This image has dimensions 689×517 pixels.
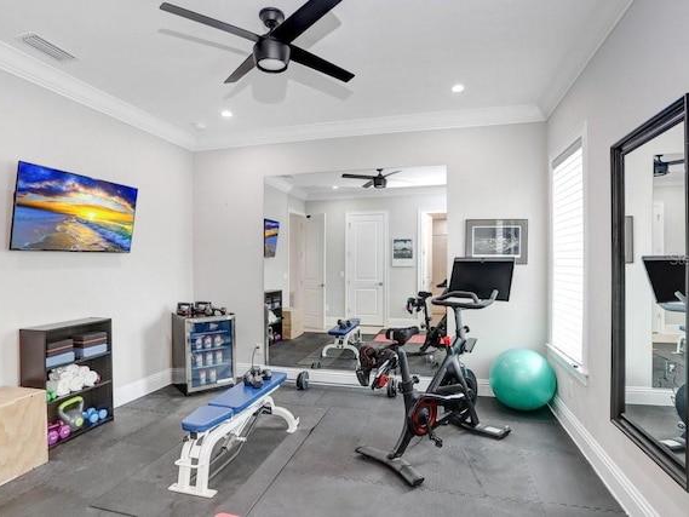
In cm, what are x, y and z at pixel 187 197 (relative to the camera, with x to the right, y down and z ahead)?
(-205, -79, 506)

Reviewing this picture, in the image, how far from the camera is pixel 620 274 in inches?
93.9

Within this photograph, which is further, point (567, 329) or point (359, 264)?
point (359, 264)

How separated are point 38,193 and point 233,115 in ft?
6.59

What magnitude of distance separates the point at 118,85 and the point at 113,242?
1.50 meters

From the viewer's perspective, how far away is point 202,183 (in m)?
5.14

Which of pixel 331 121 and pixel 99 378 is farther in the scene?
pixel 331 121

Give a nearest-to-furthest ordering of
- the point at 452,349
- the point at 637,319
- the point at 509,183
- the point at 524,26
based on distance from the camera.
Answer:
the point at 637,319
the point at 524,26
the point at 452,349
the point at 509,183

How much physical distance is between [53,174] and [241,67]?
196cm

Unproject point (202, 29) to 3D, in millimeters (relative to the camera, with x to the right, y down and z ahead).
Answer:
(-1004, -1625, 2751)

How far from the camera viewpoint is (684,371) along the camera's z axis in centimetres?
173

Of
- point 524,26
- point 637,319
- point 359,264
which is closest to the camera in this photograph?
point 637,319

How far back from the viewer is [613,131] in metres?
2.45

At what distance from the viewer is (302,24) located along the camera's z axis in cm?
220

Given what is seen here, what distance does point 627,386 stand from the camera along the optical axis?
7.62 feet

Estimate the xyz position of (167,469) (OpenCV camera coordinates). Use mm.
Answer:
(-1292, 1541, 2843)

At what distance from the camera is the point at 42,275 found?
11.0 ft

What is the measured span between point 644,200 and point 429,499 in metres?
2.19

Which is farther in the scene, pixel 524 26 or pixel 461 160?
pixel 461 160

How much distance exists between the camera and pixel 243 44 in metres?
2.93

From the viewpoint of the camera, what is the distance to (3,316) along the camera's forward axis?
10.1ft

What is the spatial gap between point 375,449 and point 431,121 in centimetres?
339

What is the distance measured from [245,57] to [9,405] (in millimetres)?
3059
